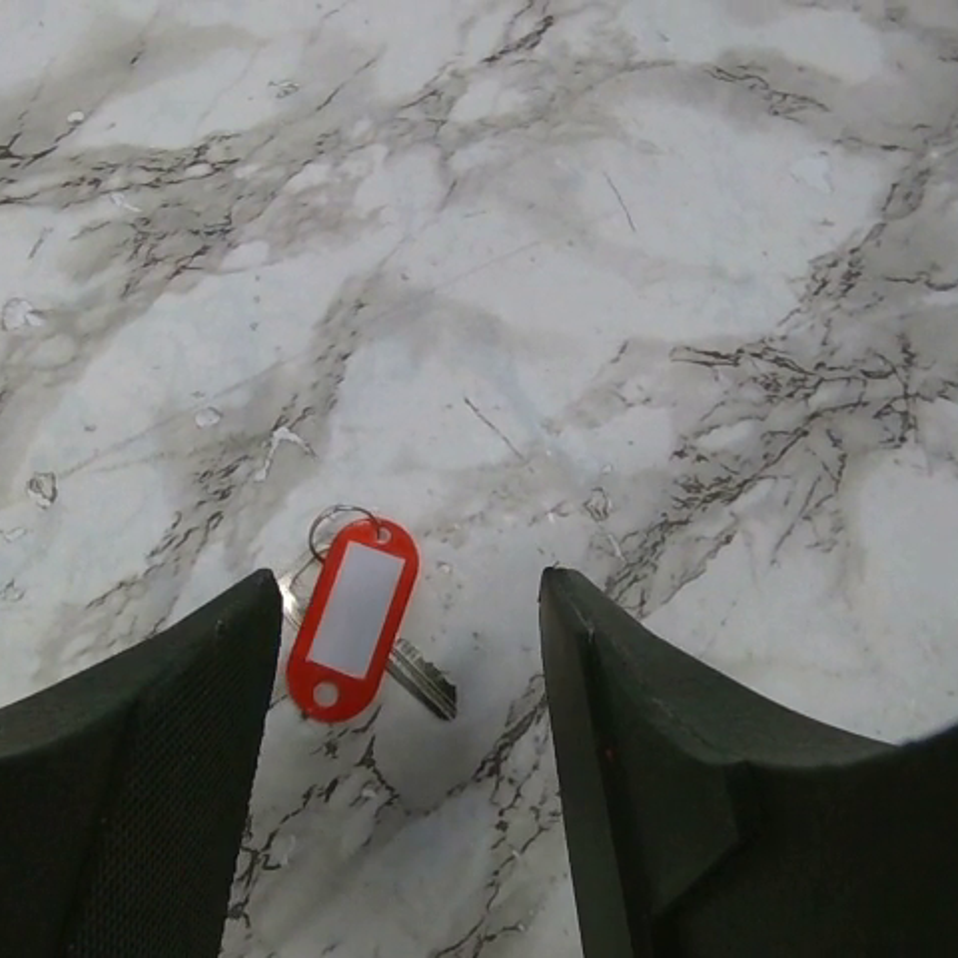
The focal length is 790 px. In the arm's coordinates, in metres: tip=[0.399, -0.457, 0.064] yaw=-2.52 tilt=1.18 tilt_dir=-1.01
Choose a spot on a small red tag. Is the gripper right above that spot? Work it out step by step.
Small red tag: pixel (336, 667)
Where the gripper would land: (390, 617)
Offset right in the picture ≈ -0.012 m
Offset up in the picture ≈ -0.012 m
Picture right, in the arm's axes = (cos(yaw), sin(yaw)) = (cos(-2.52), sin(-2.52)) = (-0.813, -0.582)
Picture up, in the arm's axes = (-sin(yaw), cos(yaw)) = (0.582, -0.813)
Move = offset right × picture right + offset up × picture up = -0.012 × (-0.813, -0.582) + (-0.012) × (0.582, -0.813) = (0.003, 0.017) m
New position = tip + move = (0.399, -0.457) + (0.003, 0.017) = (0.402, -0.440) m
Length of the move = √(0.003² + 0.017²) = 0.017 m
Lined up (within 0.02 m)? 0.017 < 0.02, so yes
